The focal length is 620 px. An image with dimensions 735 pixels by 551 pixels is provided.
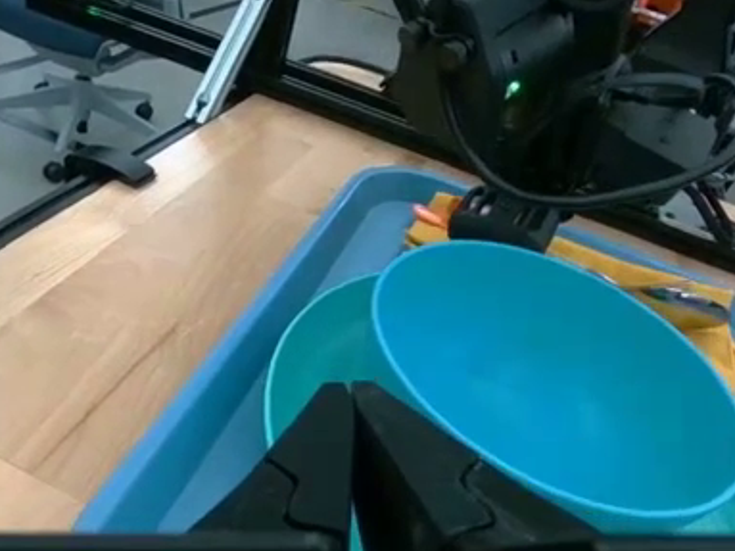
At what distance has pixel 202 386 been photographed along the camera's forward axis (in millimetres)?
262

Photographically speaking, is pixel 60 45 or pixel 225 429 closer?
pixel 225 429

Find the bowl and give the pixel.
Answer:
[551,383]

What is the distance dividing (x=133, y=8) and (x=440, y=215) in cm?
44.0

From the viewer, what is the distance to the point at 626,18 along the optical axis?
31.9 cm

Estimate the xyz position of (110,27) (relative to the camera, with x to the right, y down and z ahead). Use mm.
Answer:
(-277, -267, 644)

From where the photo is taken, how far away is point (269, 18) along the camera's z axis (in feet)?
1.904

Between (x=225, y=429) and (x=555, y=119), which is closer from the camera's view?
(x=225, y=429)

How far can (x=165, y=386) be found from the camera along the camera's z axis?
0.289 metres

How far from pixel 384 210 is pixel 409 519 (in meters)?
0.426

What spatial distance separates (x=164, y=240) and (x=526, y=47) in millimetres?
233

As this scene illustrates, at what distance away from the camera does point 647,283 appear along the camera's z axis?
47.2cm

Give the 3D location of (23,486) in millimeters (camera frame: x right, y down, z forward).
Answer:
(-135, 83, 225)

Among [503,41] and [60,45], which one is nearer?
[503,41]

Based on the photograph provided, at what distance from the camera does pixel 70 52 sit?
1.687m

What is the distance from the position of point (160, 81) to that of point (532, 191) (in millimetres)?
2496

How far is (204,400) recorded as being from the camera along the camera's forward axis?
0.261 m

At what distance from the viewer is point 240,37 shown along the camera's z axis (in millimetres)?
556
